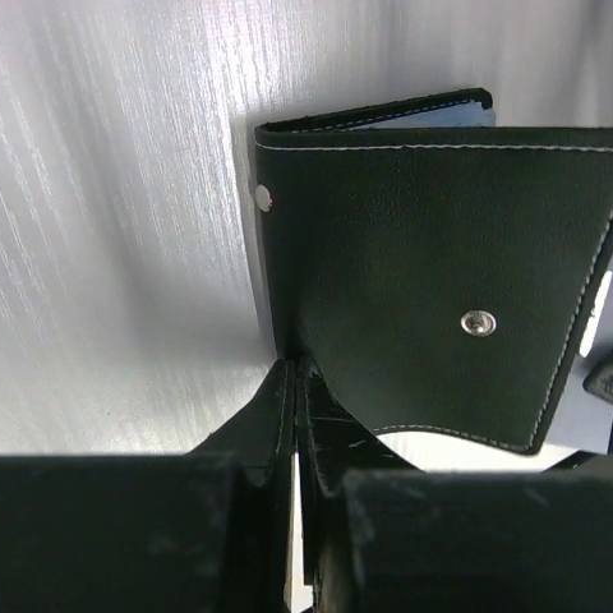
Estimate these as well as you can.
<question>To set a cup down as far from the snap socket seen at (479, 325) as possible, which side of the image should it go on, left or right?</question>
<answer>left</answer>
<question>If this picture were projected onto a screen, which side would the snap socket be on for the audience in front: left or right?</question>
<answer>right</answer>
